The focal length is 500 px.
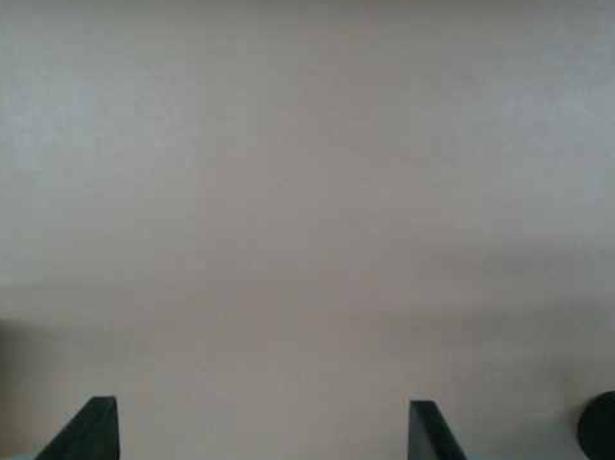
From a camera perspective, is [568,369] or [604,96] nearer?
[604,96]

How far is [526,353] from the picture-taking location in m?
0.564

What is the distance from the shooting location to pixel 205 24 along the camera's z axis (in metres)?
0.521

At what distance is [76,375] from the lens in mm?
566

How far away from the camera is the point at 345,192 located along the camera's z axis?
21.35 inches

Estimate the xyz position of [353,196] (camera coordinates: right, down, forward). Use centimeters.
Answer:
(5.0, -3.7, 54.3)

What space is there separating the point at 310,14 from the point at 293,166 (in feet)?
0.527

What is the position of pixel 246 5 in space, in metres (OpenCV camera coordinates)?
(-0.065, -0.237, 0.519)

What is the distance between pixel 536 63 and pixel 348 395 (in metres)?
0.420

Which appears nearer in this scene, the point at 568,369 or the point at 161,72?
the point at 161,72

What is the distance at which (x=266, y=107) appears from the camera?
531mm

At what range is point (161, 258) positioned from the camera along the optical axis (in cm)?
55.0

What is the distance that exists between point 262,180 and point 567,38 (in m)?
0.357

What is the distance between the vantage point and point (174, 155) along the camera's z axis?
53.7cm

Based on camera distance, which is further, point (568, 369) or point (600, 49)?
point (568, 369)

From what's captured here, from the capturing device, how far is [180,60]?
1.724 feet

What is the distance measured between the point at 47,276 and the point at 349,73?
1.326 feet

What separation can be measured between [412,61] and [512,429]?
43.4 centimetres

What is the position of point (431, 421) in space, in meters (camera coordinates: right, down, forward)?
(0.033, 0.051, 0.132)

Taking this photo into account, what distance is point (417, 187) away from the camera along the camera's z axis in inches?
21.34

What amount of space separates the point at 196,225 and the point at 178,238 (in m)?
0.025
